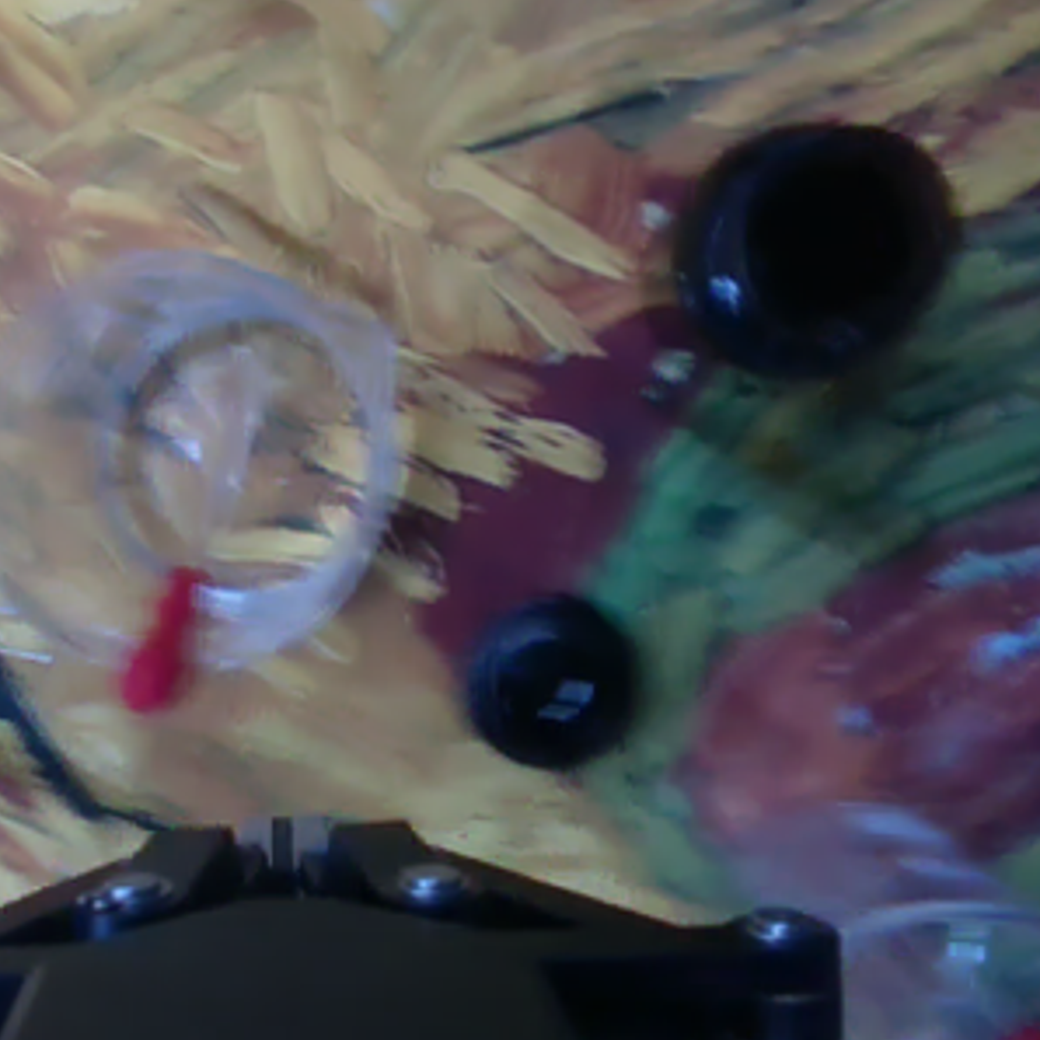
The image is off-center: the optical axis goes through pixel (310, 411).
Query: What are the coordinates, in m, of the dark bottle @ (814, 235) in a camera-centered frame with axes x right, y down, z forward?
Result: (0.098, -0.034, 0.308)
